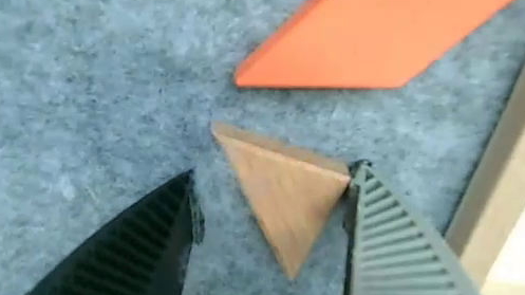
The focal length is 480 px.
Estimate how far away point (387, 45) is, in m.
0.092
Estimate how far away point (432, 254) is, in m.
0.090
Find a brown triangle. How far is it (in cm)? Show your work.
Pixel: (284, 187)
Endpoints: (248, 203), (334, 160)
Apparent size = √((334 - 248)² + (203 - 160)²) = 96 px
Real size ≈ 2.3 cm
Distance from the camera = focal length × real size / apparent size = 480 × 2.3 / 96 = 11.5 cm
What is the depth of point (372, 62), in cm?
9.4
